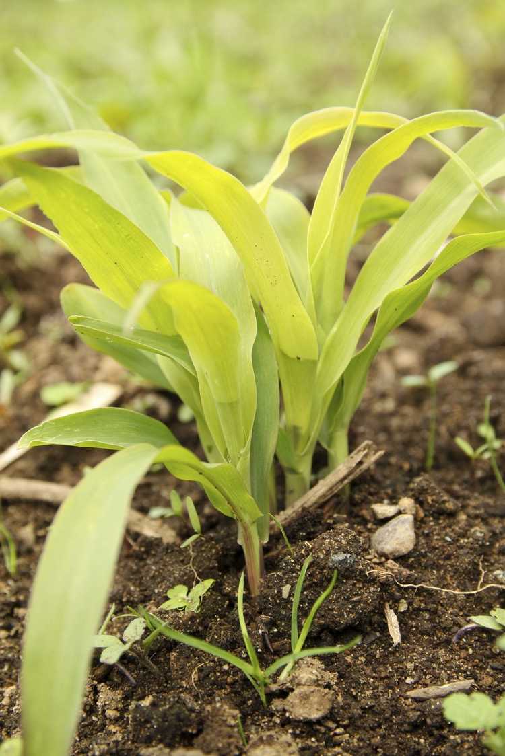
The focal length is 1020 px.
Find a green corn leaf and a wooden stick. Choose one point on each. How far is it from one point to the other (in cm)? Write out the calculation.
Green corn leaf: pixel (337, 168), depth ≈ 33.8 cm
Wooden stick: pixel (332, 483), depth ≈ 36.3 cm
Difference in the image plane ≈ 10.7 cm
Depth difference = 36.3 − 33.8 = 2.5 cm
Straight-line distance = √(difference in the image plane² + depth difference²) = √(10.7² + 2.5²) = 11.0 cm
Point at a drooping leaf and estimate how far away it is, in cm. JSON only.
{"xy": [112, 171], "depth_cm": 36.1}
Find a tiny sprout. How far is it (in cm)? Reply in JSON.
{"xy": [252, 664], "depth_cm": 31.1}
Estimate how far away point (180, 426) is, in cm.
45.6
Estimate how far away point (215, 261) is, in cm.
33.9
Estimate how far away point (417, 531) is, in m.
0.369
